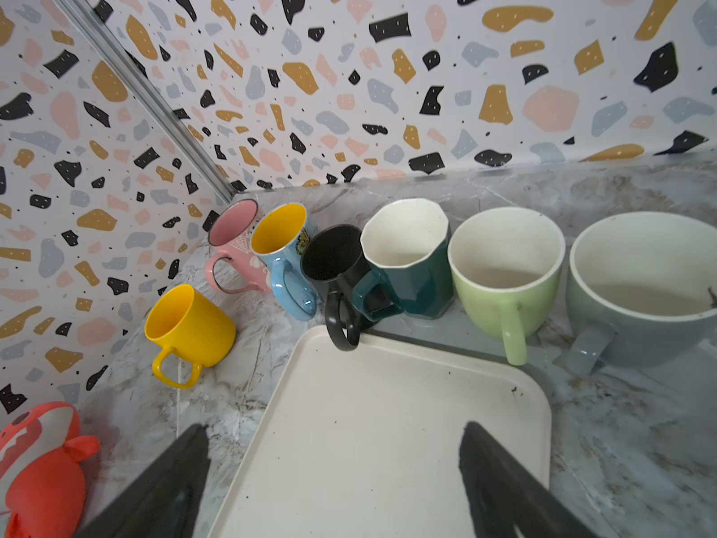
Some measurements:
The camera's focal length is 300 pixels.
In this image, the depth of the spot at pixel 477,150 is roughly 47.5 centimetres.
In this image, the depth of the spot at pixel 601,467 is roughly 23.7 centimetres.
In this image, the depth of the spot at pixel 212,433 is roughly 37.1 centimetres.
